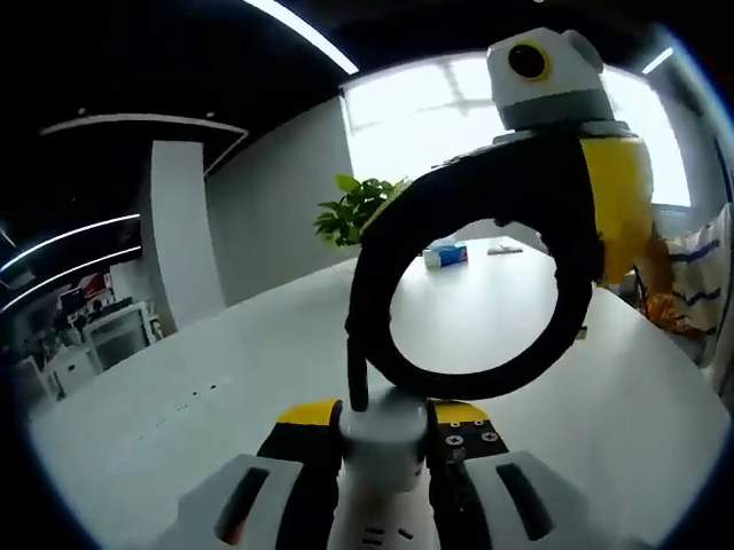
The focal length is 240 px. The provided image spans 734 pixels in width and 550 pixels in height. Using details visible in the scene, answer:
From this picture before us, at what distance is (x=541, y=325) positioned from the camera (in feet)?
0.855

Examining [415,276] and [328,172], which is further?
[328,172]

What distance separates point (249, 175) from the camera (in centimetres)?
249.0

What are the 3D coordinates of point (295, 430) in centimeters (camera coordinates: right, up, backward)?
(-3.1, -5.3, -7.6)

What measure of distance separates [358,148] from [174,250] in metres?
2.149

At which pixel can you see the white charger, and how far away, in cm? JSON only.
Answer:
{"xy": [385, 435], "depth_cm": 8.0}

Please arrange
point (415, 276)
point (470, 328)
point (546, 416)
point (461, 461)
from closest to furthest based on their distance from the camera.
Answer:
point (461, 461) → point (546, 416) → point (470, 328) → point (415, 276)

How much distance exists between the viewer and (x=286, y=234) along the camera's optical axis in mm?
2531

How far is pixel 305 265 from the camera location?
2.555 m

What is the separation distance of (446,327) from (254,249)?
2.980 m

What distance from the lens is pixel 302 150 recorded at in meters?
2.205

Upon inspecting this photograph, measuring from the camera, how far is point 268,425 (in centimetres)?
17.8

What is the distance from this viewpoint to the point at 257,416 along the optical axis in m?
0.192

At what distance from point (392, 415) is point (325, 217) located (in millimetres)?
815

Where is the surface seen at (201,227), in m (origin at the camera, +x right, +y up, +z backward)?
(-1.949, 0.683, -2.088)

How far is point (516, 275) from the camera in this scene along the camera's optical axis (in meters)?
0.518

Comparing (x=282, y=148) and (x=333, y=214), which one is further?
(x=282, y=148)

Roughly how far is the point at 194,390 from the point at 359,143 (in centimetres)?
246.0
